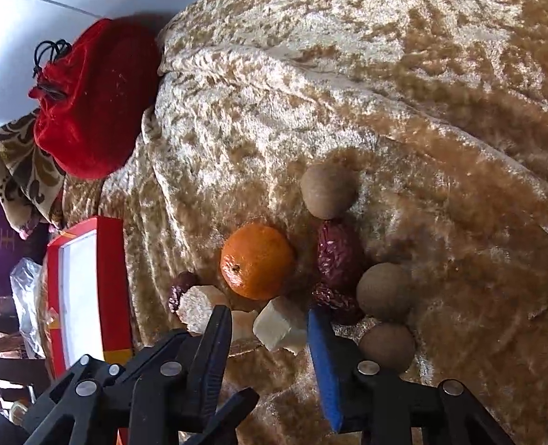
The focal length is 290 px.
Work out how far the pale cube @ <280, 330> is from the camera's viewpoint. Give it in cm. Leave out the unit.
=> 11.5
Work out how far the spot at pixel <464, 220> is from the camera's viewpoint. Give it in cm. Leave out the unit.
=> 8.8
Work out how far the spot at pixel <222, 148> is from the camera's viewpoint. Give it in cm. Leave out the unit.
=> 15.9
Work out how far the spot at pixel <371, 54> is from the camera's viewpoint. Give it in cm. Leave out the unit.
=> 10.8
